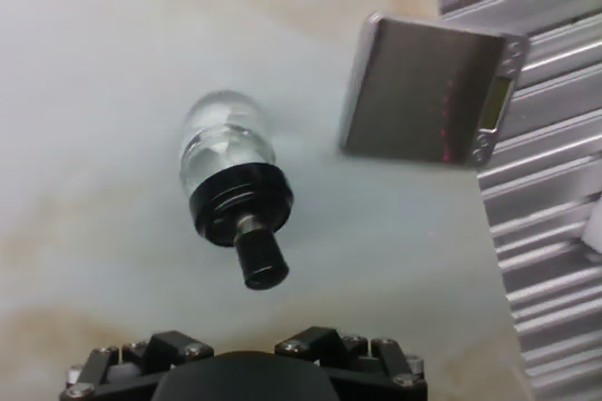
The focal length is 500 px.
1. Could a parallel gripper set to 3 inches close around the grey square plate? Return a boolean.
False
2. Which of the two, the grey square plate or the black lid, is further from the camera?
grey square plate
3. What is the distance between the grey square plate at pixel (426, 90) and the black lid at pixel (240, 206), measured point to point in inches? Just the number.
7.4
4. Which is closest to the camera between the jar and the pale marble worktop?
jar
5. Distance from the pale marble worktop at pixel (39, 167) to the jar at pixel (217, 136) in inches? Just the number.
7.0
